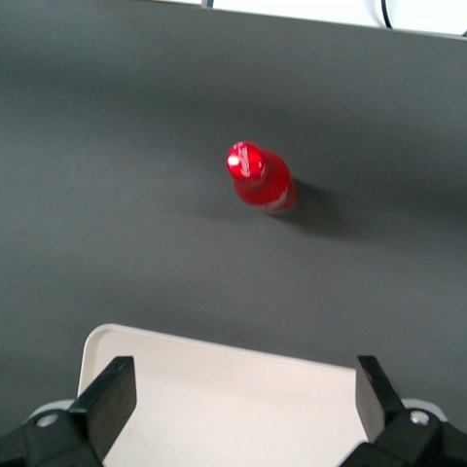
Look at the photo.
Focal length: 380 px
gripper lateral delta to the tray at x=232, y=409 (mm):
left: 32
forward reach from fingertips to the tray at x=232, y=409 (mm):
271
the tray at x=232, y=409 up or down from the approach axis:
down
